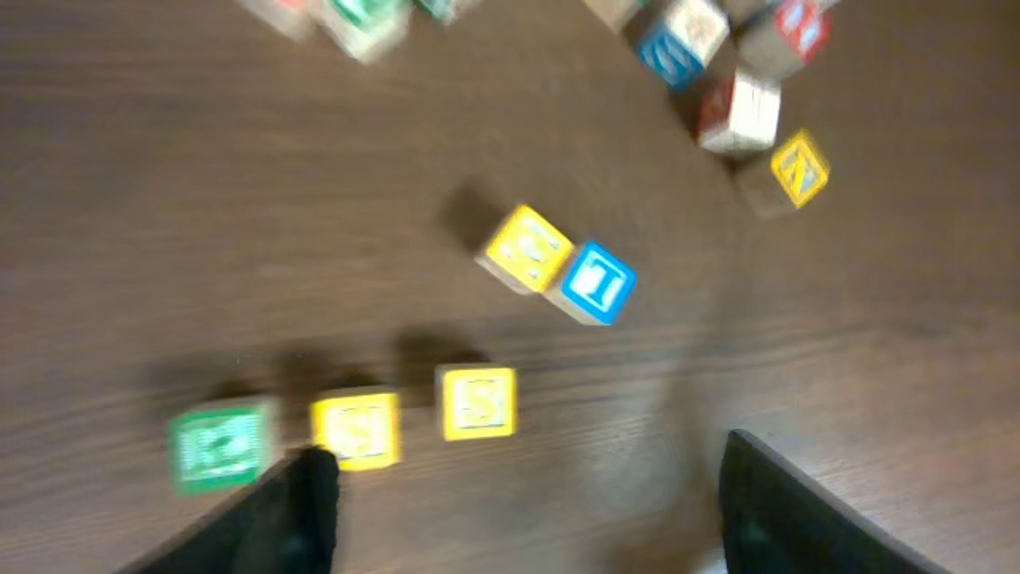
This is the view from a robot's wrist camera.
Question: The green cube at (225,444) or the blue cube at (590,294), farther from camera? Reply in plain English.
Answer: That's the blue cube.

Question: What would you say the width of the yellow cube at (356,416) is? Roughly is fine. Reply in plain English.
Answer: I'd put it at 4 cm.

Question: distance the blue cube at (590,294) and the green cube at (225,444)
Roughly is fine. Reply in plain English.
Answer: That's roughly 17 cm.

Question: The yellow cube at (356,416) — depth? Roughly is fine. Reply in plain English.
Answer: Around 22 cm.

